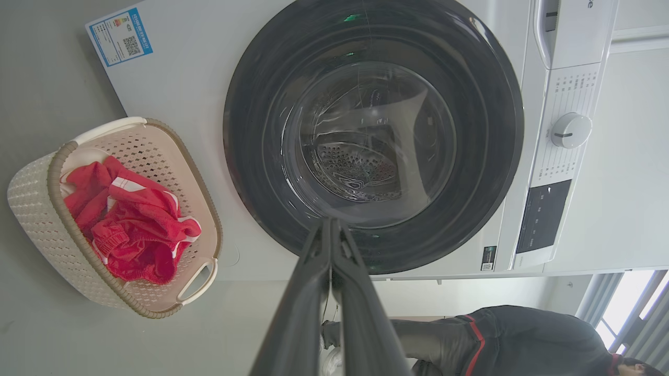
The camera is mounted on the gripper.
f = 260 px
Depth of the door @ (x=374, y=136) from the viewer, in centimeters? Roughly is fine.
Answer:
46
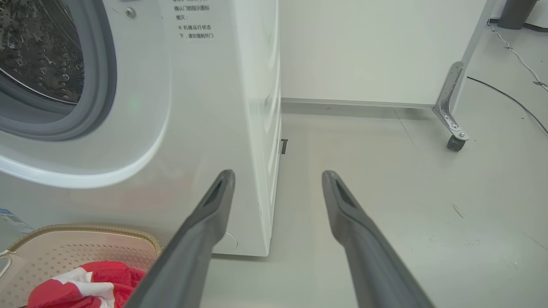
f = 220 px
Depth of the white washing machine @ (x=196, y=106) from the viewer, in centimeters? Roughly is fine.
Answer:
21
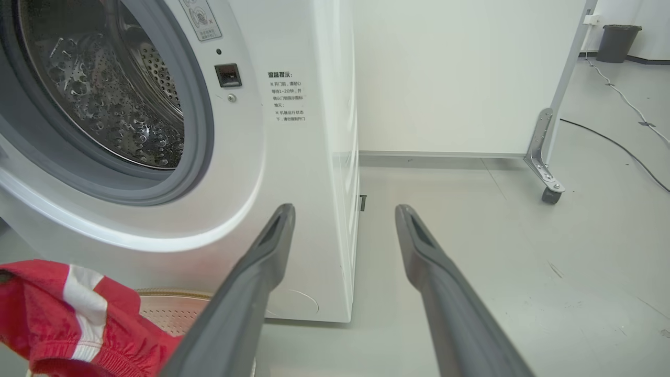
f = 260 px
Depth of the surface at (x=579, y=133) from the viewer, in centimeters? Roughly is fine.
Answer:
107
